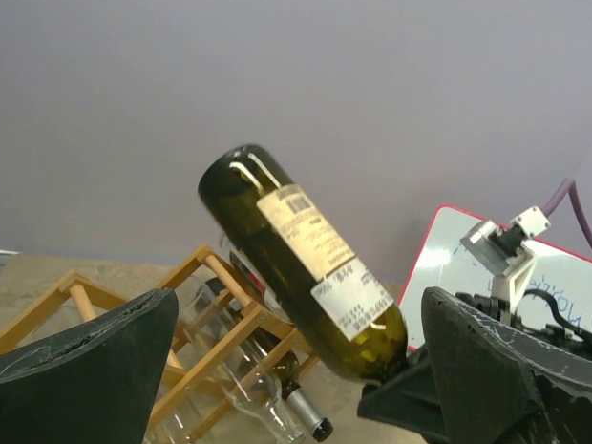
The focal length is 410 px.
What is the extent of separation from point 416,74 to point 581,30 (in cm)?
32.8

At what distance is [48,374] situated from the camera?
0.078 metres

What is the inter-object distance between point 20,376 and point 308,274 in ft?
0.776

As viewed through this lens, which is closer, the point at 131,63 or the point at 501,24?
the point at 131,63

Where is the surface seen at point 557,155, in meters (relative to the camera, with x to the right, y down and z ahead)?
(0.579, -0.148, 0.873)

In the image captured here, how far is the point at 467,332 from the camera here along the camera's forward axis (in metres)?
0.102

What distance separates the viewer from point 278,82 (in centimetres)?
68.9

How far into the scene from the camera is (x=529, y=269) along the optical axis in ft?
0.924

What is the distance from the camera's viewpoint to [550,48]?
73.6cm

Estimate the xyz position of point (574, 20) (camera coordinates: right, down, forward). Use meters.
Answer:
(0.507, -0.367, 0.716)

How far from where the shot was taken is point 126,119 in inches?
26.74

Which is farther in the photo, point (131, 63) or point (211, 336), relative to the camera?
point (131, 63)

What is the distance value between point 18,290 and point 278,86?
0.545 meters

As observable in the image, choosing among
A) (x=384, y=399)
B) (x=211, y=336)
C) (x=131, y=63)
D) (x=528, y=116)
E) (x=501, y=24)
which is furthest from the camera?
(x=528, y=116)

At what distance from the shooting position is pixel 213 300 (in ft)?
1.864

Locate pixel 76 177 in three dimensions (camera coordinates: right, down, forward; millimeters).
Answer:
(-371, -76, 716)

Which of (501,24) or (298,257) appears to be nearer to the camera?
(298,257)

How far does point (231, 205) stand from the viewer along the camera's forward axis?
1.060 feet

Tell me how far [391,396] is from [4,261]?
2.451ft

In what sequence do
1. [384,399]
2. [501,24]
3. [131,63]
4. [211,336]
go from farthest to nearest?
1. [501,24]
2. [131,63]
3. [211,336]
4. [384,399]

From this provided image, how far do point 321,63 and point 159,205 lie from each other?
385 millimetres

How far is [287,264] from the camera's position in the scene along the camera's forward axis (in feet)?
1.010

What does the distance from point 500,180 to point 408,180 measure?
0.743 ft
